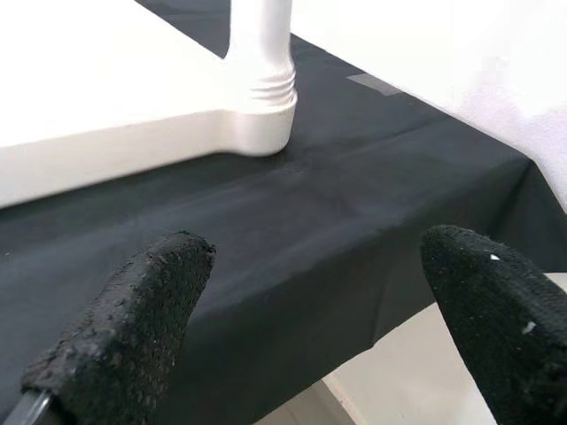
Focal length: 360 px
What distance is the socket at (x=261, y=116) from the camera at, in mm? approximately 278 mm
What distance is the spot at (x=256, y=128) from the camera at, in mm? approximately 282 mm
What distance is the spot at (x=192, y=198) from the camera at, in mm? approximately 249 mm
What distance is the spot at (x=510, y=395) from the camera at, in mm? approximately 67 mm
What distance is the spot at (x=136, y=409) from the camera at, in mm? approximately 64 mm
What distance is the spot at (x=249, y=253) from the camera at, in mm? approximately 217 mm
